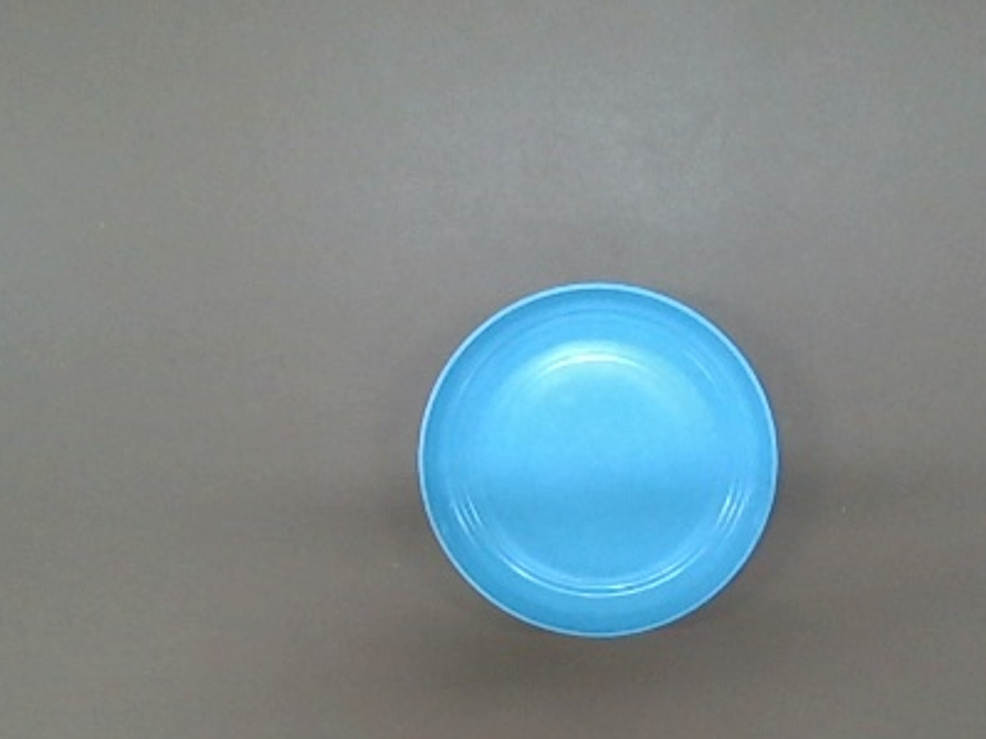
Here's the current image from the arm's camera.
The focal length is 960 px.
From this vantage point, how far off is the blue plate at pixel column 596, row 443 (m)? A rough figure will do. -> About 0.54 metres from the camera.
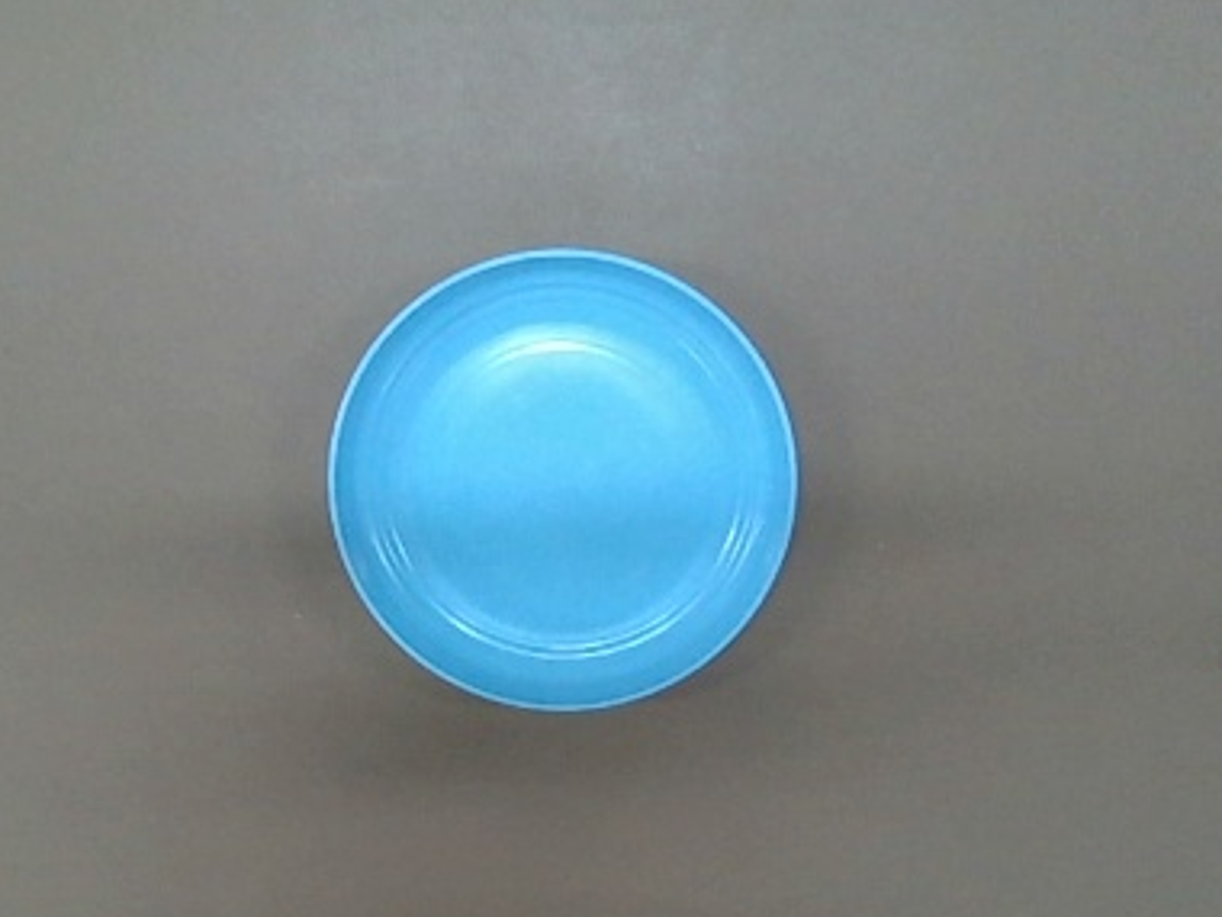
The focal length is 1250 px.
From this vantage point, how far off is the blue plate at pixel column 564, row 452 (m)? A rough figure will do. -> About 0.54 metres from the camera.
